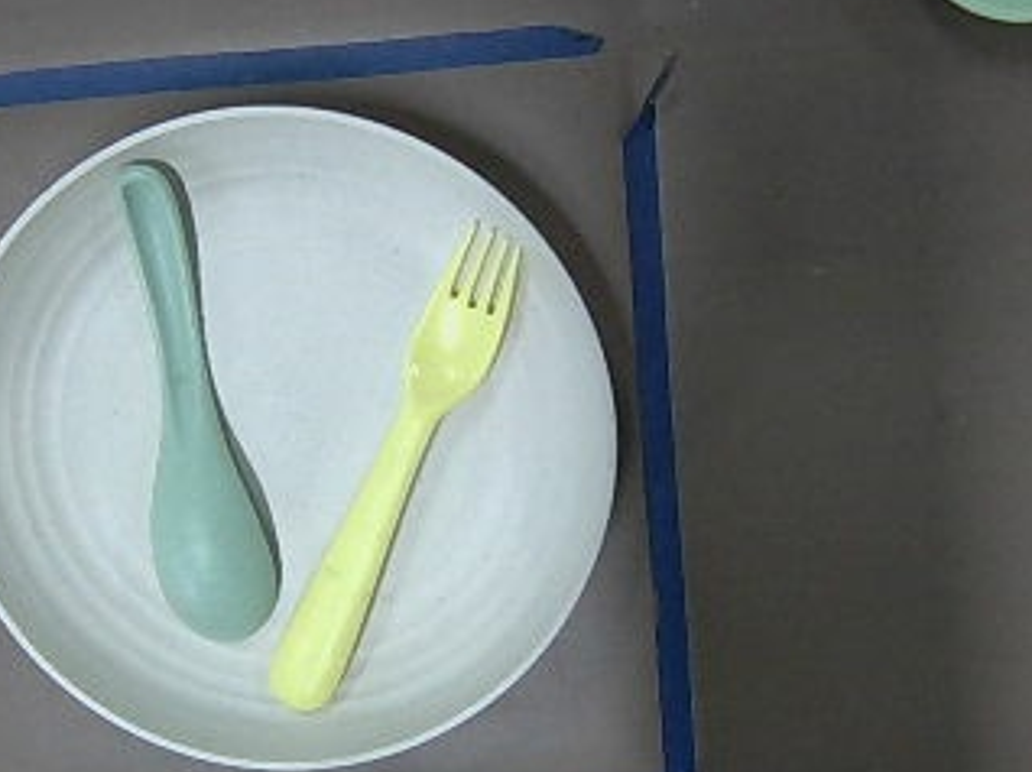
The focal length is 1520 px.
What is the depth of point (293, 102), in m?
0.460
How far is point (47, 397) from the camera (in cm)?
47.1
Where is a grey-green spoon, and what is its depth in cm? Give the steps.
Pixel: (215, 549)
Opposite edges: (136, 162), (231, 639)
Span in the image = √((231 - 136)² + (639 - 162)²) = 486 px
Real span ≈ 15.2 cm
Distance from the camera = focal length × real span / span in the image = 1520 × 15.2 / 486 = 47.5 cm
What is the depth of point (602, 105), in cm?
45.7
